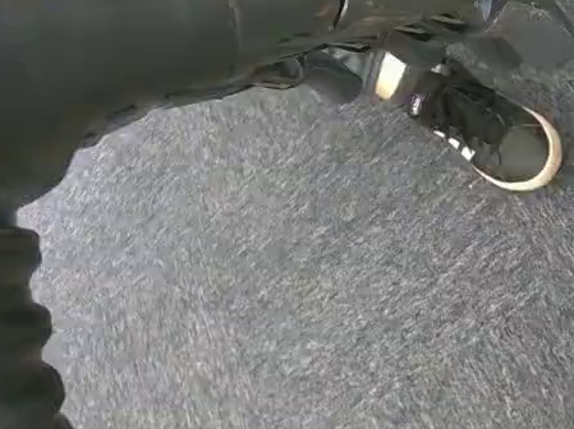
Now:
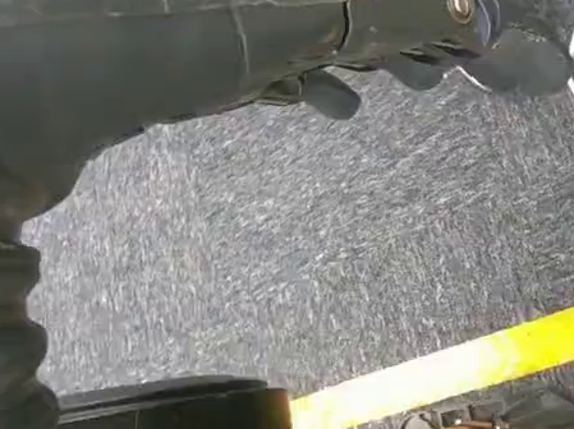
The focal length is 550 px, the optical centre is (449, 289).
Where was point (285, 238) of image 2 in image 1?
[335, 377]
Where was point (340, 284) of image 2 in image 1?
[400, 416]
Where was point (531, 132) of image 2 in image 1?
[570, 222]
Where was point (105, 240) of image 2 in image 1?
[149, 413]
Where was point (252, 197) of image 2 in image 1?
[294, 341]
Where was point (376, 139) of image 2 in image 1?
[412, 261]
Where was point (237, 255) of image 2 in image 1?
[286, 405]
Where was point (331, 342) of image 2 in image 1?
out of view
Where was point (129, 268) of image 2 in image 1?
out of view
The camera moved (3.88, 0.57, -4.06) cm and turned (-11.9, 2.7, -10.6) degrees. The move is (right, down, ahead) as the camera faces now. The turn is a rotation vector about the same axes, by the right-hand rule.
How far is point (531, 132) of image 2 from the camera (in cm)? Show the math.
In image 1: (570, 222)
Lens distortion: small
Without the rotation = (570, 222) rotated by (11.9, -2.7, 10.6) degrees = (569, 126)
Parallax in x = 569 - 531 = 38 px
Pixels from centre = 569 - 449 = 120 px
Depth = (focal length × move right - pixels from centre × move ahead) / parallax = (550 × 3.88 - 120 × (-4.06)) / 38 = (2134 - (-487.2)) / 38 = 2621.2 / 38 = 69.0 cm
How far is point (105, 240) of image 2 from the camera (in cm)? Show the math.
In image 1: (149, 413)
Lens distortion: small
Without the rotation = (149, 413) rotated by (11.9, -2.7, 10.6) degrees = (112, 239)
Parallax in x = 112 - 105 = 7 px, too small to triangulate
Estimated depth ≈ 99.8 cm
